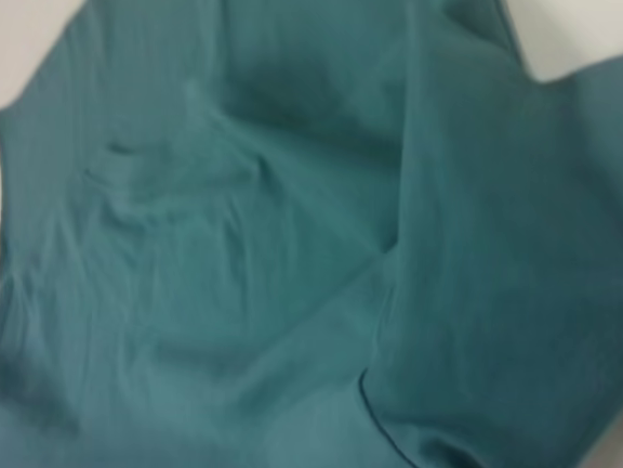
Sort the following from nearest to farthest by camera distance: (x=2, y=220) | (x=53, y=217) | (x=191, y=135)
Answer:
(x=191, y=135)
(x=53, y=217)
(x=2, y=220)

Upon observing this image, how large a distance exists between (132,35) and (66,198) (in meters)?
0.143

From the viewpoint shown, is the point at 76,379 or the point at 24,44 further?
the point at 24,44

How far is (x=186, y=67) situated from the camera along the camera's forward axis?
40.6 cm

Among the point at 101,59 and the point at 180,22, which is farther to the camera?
the point at 101,59

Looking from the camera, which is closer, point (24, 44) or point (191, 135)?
point (191, 135)

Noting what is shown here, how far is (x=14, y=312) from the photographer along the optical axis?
56.8 cm

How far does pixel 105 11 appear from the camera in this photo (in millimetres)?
505

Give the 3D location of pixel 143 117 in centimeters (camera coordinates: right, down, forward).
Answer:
(-11.3, -7.8, 44.3)

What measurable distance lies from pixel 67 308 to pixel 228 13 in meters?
0.258

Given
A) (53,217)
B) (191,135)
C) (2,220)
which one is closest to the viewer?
(191,135)

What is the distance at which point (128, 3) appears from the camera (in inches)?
18.74

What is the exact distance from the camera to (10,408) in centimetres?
54.3

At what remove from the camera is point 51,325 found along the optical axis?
0.515 meters

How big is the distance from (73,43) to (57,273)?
191mm

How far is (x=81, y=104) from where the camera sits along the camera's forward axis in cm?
52.2

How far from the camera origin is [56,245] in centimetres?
52.4

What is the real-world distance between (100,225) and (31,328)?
0.443 ft

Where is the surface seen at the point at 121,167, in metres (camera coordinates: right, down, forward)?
(-0.132, -0.046, 0.456)

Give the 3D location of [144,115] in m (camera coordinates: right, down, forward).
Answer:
(-0.112, -0.080, 0.443)

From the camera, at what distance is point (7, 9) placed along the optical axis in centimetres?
70.4

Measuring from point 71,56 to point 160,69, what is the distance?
0.158 m

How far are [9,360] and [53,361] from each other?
0.083 m
